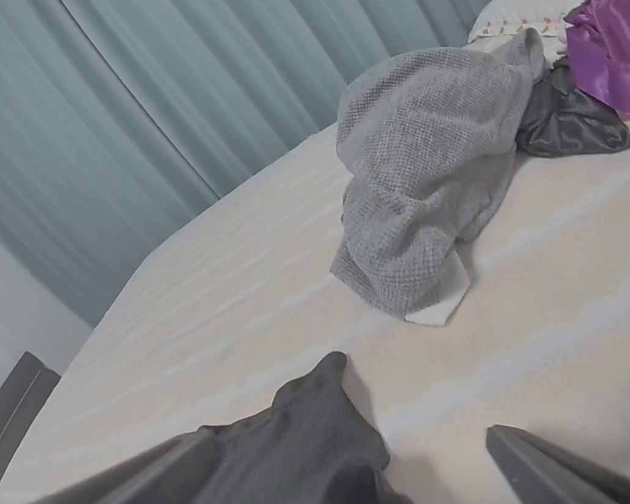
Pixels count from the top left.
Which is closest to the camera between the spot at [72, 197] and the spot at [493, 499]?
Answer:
the spot at [493, 499]
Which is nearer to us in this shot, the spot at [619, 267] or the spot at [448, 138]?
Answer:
the spot at [619, 267]
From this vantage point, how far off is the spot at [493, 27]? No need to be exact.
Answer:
72 centimeters
